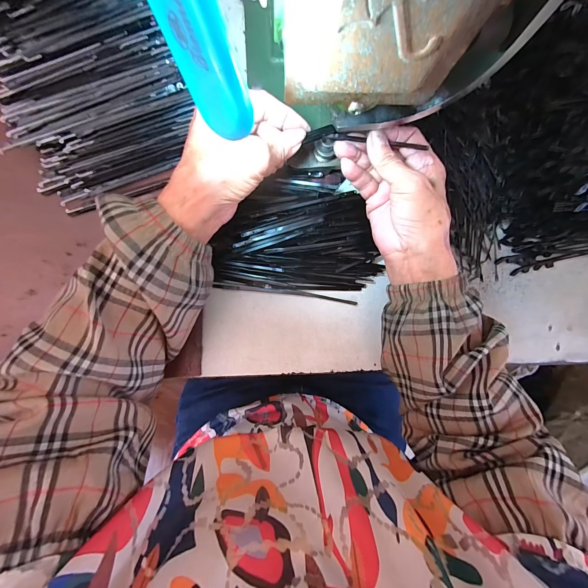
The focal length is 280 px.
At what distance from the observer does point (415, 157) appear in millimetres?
257

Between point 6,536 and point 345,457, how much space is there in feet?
0.751

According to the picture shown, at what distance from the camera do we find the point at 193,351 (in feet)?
0.999

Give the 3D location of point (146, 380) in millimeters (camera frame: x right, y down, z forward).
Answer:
(-123, 72, 236)

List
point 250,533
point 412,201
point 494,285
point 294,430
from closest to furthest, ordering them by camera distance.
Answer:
point 250,533, point 412,201, point 294,430, point 494,285

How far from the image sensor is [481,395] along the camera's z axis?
0.233 meters

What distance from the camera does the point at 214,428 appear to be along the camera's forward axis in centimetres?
38.4

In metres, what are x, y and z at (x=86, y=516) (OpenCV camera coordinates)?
(-0.122, 0.130, 0.165)

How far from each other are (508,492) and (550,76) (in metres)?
0.380

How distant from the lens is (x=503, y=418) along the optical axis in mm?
241

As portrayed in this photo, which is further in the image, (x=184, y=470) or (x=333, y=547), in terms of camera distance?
(x=184, y=470)

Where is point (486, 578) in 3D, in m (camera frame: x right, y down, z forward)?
(0.122, 0.179, 0.177)

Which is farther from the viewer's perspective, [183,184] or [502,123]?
[502,123]

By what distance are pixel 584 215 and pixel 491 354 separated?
19.5cm

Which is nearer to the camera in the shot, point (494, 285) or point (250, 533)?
point (250, 533)

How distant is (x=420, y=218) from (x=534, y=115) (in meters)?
0.197

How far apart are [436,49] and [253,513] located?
0.304m

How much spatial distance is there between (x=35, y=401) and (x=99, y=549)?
0.098m

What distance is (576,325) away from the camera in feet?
1.087

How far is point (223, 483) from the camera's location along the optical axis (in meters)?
0.242

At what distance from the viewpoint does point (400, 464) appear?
271 millimetres

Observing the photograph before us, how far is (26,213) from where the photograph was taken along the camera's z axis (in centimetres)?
30.3

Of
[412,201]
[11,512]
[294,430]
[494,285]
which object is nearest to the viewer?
[11,512]
